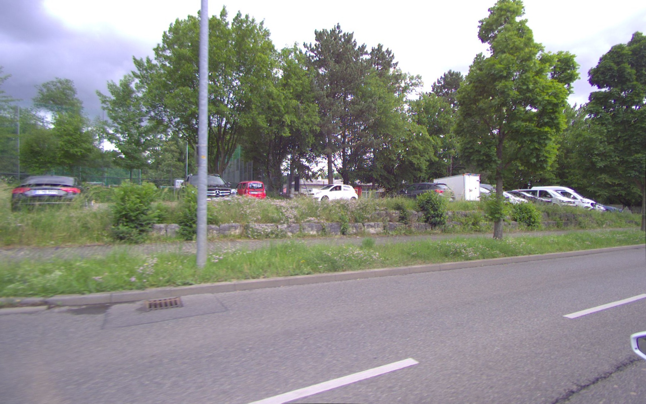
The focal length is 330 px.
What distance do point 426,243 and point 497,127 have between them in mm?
5065

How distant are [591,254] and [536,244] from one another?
1553 millimetres

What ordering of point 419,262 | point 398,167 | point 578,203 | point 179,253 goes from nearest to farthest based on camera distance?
point 179,253 → point 419,262 → point 578,203 → point 398,167

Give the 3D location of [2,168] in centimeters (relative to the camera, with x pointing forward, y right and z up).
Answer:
(7356, -7168, 756)

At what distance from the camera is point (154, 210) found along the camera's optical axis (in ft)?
32.9

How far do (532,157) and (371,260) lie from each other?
649 centimetres

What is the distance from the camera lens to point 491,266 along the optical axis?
831 centimetres

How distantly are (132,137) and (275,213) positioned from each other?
19.2 metres

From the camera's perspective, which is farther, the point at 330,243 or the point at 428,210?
the point at 428,210

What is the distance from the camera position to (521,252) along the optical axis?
9984mm

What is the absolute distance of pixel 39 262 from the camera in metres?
5.53

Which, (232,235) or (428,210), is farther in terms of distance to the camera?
(428,210)

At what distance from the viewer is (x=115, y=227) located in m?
8.78

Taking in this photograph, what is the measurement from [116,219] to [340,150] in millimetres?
26364

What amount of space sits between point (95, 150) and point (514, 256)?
2944cm

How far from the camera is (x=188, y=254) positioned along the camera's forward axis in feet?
22.5

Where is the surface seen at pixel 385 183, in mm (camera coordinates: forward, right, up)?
(35677, 6450, 2154)

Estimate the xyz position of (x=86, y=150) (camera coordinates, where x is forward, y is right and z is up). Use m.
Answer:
(22.78, -16.41, 3.54)

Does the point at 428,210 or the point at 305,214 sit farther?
the point at 428,210

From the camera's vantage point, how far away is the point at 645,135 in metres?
17.6

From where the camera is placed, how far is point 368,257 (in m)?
8.01

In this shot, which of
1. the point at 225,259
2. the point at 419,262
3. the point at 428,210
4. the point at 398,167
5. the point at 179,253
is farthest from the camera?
the point at 398,167

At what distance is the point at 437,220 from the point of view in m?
15.5
